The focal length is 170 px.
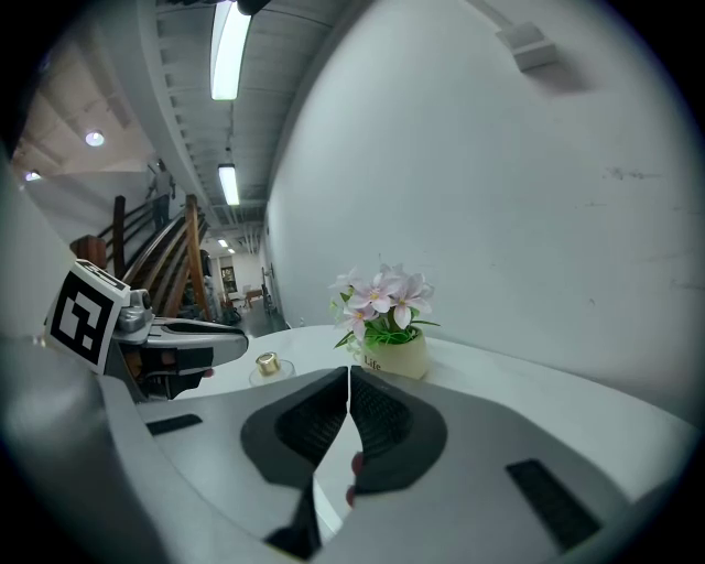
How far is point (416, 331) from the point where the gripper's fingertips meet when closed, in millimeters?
195

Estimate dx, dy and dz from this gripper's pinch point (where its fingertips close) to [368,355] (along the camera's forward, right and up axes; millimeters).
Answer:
(153, 32, -63)

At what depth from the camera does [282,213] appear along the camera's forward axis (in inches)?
63.43

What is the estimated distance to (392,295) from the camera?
193 millimetres

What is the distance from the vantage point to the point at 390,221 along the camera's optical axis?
442mm

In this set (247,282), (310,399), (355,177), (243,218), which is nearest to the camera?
(310,399)

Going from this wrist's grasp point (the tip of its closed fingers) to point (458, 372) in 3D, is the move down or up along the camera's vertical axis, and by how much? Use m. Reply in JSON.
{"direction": "down", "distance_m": 0.101}

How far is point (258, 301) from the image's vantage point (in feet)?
13.132

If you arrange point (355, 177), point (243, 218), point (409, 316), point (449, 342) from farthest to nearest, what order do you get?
1. point (243, 218)
2. point (355, 177)
3. point (449, 342)
4. point (409, 316)

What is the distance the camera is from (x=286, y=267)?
1775 mm

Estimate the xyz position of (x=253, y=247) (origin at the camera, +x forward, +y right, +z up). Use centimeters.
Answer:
(359.9, -237.8, 89.1)

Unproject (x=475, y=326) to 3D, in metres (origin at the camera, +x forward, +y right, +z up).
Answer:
(0.292, 0.250, -0.087)

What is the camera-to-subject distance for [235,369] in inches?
12.50

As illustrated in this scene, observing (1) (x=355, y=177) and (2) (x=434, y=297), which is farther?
(1) (x=355, y=177)

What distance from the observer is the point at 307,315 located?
1.355 meters

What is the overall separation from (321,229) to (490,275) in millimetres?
775

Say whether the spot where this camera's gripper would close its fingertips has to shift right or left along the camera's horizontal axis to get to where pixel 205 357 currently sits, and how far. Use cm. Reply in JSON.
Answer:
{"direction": "left", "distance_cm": 12.7}

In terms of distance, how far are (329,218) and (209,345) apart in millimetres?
718

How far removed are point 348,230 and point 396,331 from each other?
0.489m

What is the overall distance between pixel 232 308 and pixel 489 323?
13.527ft

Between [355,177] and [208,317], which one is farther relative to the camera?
[208,317]

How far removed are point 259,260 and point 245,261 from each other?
34.9 centimetres

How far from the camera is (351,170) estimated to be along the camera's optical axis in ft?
1.764

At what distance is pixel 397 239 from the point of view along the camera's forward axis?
1.426ft

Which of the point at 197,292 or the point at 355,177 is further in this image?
the point at 197,292

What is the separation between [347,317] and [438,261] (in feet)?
0.822

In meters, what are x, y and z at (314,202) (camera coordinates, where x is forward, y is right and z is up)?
(0.857, -0.215, 0.457)
